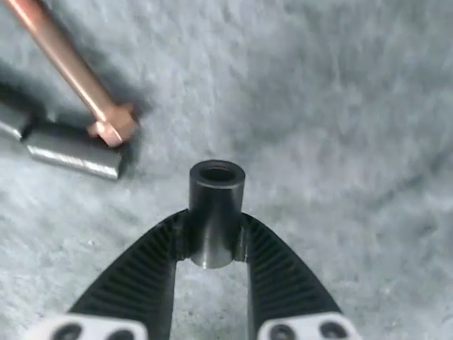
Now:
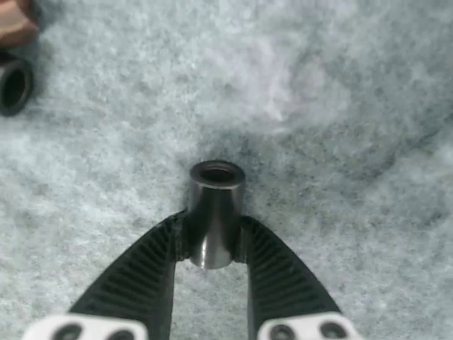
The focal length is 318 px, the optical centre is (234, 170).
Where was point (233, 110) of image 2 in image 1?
[274, 165]
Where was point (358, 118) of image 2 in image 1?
[368, 167]
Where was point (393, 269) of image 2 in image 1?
[396, 268]
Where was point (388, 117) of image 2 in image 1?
[390, 166]
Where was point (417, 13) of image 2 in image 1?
[412, 97]
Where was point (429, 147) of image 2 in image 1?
[422, 185]
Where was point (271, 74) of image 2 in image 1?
[302, 141]
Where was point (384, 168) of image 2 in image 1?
[388, 200]
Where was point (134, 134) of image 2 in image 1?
hidden
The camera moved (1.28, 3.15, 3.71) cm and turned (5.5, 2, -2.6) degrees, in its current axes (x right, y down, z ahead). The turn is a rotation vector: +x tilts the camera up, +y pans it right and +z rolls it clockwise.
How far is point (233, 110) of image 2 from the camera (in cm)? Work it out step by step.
Match in image 1: (274, 165)
Lens distortion: small
Corrected for the turn = (274, 165) rotated by (-5.5, -2, 2.6) degrees = (262, 197)
Disparity in y = 197 - 110 = 87 px
Pixels from centre = 197 - 170 = 27 px
Depth = (focal length * move down - pixels from centre * move ahead) / disparity = (318 * 3.15 - 27 * 3.71) / 87 = (1001.7 - 100.17) / 87 = 901.53 / 87 = 10.4 cm
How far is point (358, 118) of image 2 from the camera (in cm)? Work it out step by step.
Match in image 1: (368, 167)
Lens distortion: small
Corrected for the turn = (368, 167) rotated by (-5.5, -2, 2.6) degrees = (355, 203)
Disparity in y = 203 - 118 = 85 px
Pixels from centre = 203 - 170 = 33 px
Depth = (focal length * move down - pixels from centre * move ahead) / disparity = (318 * 3.15 - 33 * 3.71) / 85 = (1001.7 - 122.43) / 85 = 879.27 / 85 = 10.3 cm
